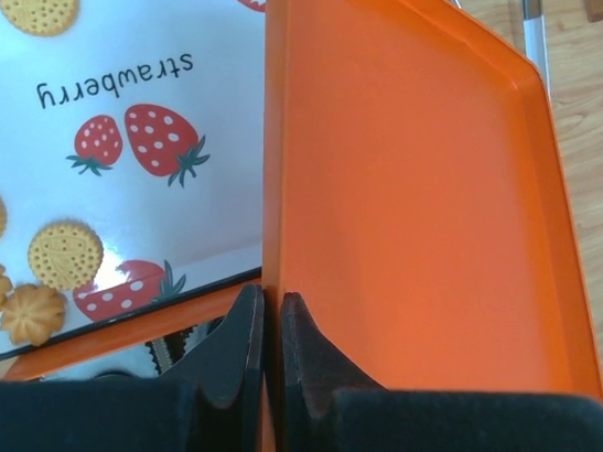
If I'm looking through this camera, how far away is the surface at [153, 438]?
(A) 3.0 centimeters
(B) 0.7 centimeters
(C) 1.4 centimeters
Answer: A
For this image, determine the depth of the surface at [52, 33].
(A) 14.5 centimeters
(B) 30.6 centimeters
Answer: B
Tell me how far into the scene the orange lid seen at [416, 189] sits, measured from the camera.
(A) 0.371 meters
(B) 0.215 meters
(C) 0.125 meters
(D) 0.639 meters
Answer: B
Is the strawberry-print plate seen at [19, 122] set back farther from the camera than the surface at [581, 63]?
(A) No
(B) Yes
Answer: A
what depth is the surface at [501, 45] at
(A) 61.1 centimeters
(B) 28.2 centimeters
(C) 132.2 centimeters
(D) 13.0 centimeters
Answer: B
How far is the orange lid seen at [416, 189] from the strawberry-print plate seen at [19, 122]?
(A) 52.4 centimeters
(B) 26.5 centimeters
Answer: B
